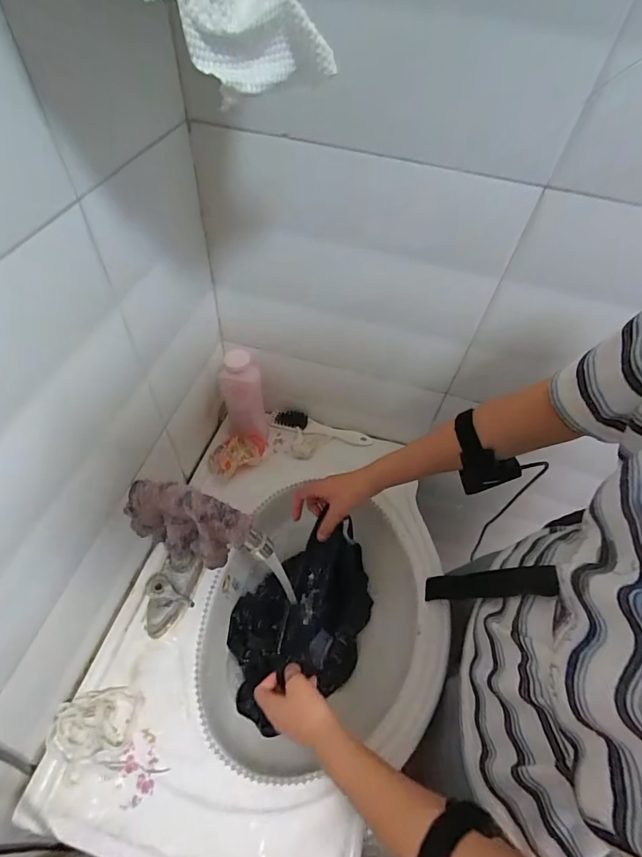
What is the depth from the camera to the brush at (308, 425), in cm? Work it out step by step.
Opposite edges: (270, 418), (372, 439)
Real size across the view ≈ 19.3 cm
Size in the image = sqrt((372 - 270)^2 + (439 - 418)^2) = 104 px
Focal length ≈ 420 px
Depth = focal length * real size / size in the image = 420 * 19.3 / 104 = 77.9 cm
